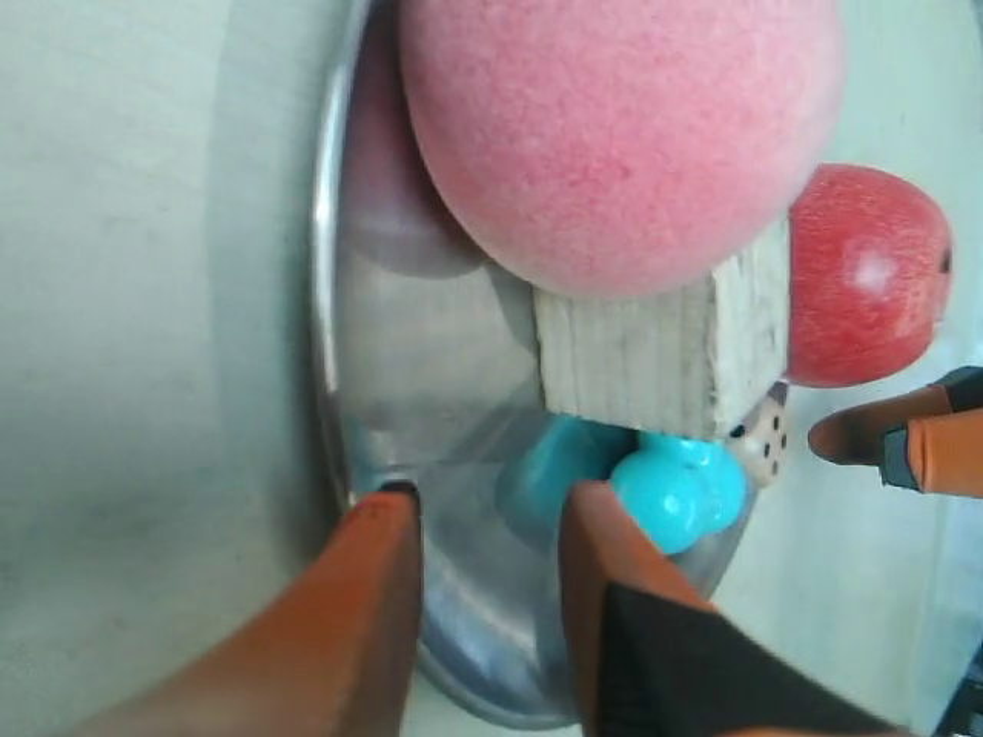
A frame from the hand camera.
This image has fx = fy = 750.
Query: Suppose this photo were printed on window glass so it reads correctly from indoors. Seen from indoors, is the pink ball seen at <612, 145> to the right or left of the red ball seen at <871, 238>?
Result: left
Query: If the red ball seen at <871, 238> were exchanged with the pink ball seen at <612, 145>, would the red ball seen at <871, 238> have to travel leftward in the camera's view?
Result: yes
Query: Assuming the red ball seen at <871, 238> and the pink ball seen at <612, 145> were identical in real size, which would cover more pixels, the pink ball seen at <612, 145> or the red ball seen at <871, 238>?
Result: the pink ball
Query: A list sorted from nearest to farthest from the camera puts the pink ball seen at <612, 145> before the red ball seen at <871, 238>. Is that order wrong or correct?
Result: correct
